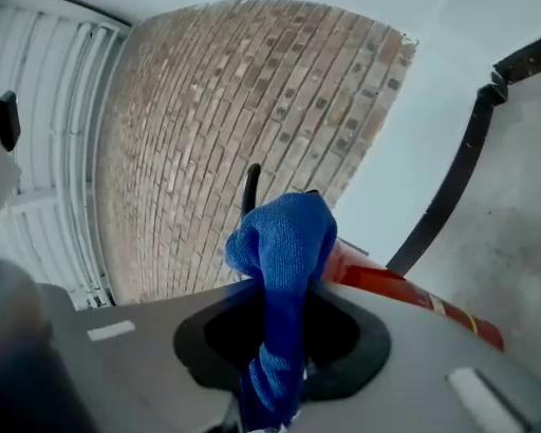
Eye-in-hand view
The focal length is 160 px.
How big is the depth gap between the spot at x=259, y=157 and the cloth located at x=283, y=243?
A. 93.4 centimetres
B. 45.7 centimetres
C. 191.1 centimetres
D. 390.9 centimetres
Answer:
B. 45.7 centimetres
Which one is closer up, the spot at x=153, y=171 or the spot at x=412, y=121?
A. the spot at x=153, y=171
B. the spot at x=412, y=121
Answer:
B. the spot at x=412, y=121
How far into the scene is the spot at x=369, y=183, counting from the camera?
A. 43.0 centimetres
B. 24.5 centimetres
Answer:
A. 43.0 centimetres
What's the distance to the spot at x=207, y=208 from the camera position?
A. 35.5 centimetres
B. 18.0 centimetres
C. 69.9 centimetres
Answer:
C. 69.9 centimetres
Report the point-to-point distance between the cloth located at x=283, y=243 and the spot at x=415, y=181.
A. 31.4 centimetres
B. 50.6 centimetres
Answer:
B. 50.6 centimetres
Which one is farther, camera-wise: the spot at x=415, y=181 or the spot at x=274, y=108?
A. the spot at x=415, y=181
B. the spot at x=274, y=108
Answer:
B. the spot at x=274, y=108
